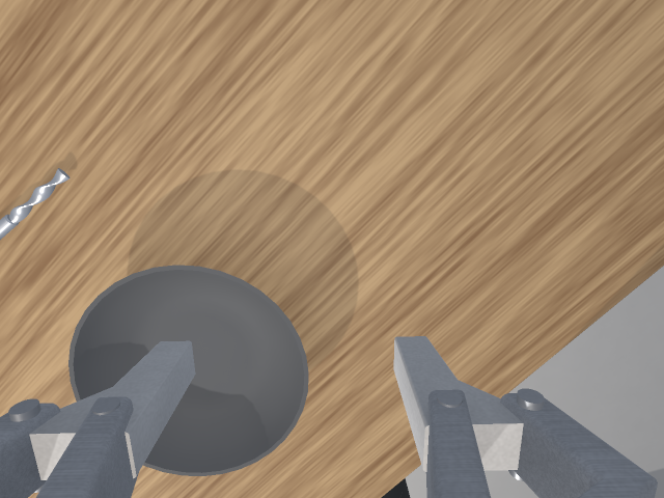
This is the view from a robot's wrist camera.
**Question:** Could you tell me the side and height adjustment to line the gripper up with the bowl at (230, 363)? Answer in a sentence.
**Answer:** Go 2.4 inches to the left and 3.9 inches down.

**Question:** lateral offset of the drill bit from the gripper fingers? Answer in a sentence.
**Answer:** I'd say 7.1 inches to the left.

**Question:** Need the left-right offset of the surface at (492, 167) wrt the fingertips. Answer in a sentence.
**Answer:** My estimate is 4.6 inches to the right.

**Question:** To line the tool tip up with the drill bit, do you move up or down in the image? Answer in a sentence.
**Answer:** It's up.

